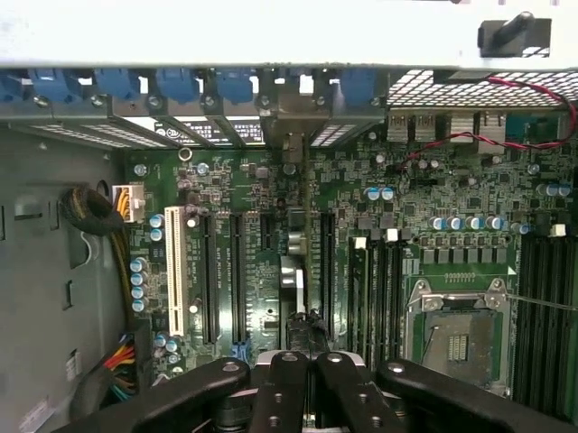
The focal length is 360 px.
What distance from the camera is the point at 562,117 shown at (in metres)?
0.22

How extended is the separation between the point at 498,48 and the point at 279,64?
57 mm

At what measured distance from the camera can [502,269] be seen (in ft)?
0.83

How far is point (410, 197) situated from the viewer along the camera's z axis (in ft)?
0.81

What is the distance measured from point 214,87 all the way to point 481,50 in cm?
8.4

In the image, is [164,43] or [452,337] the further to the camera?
[452,337]

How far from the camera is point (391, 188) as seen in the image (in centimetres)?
24.4

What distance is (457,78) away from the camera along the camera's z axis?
0.11 metres

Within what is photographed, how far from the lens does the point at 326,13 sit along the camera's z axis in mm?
89

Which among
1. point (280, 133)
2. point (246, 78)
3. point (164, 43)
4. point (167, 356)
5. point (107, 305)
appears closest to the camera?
point (164, 43)

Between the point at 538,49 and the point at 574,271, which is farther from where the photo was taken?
the point at 574,271

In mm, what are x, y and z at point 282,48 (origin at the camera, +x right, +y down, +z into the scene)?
(-2, -44, 90)

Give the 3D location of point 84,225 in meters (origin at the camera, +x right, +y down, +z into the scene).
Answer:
(-0.103, 0.003, 0.179)

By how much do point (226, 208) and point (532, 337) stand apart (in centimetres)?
23.8

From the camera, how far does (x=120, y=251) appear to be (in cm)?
23.4

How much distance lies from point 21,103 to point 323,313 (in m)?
0.20

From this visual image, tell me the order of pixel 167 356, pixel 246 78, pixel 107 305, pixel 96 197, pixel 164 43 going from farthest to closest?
pixel 167 356 > pixel 107 305 > pixel 96 197 > pixel 246 78 > pixel 164 43

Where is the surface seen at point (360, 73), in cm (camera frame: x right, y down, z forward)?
(2.4, -4.8, 11.6)

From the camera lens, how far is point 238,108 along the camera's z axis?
0.13 metres

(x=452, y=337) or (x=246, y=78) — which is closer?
(x=246, y=78)

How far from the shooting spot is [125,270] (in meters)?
0.24

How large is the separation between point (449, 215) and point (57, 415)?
10.18 inches
